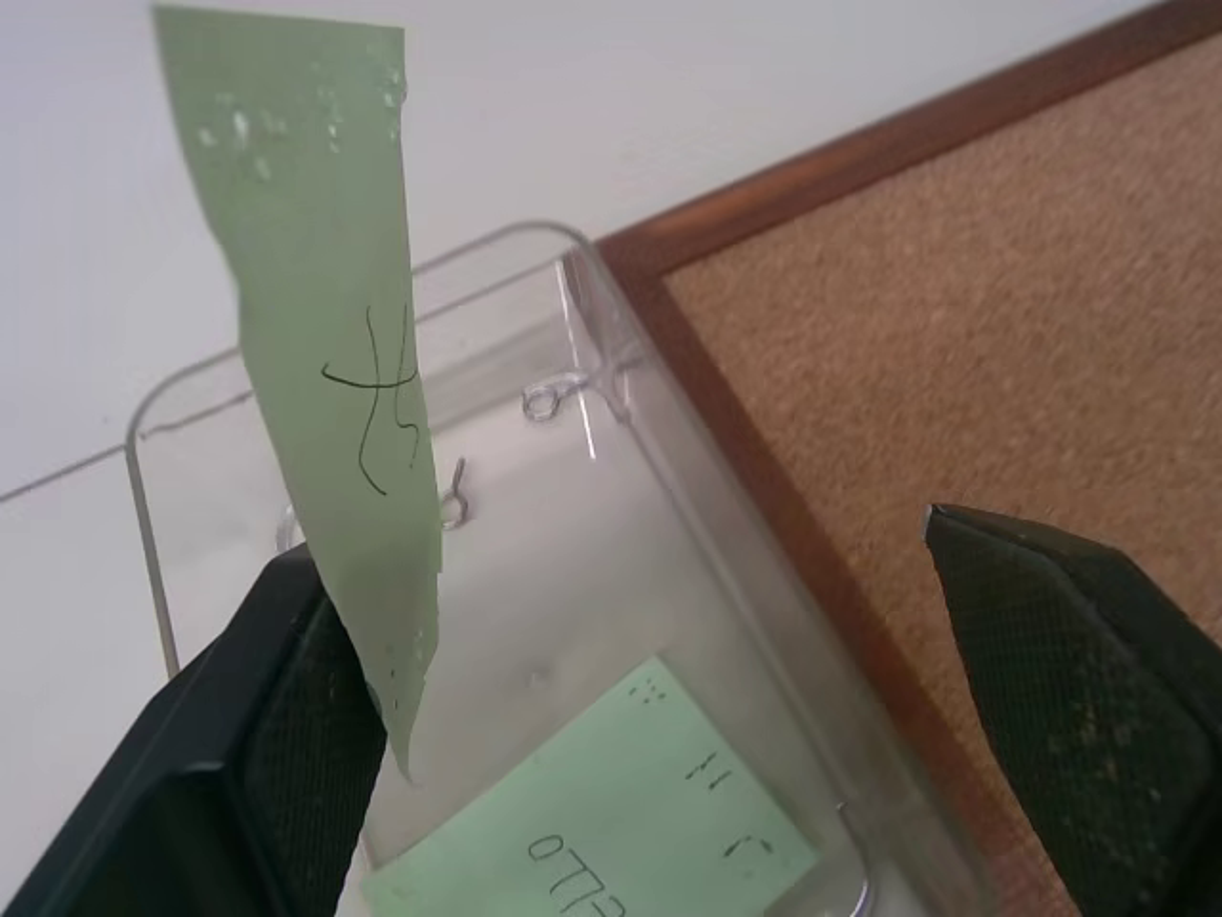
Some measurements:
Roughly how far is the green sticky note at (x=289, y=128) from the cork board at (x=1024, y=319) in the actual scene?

About 175 millimetres.

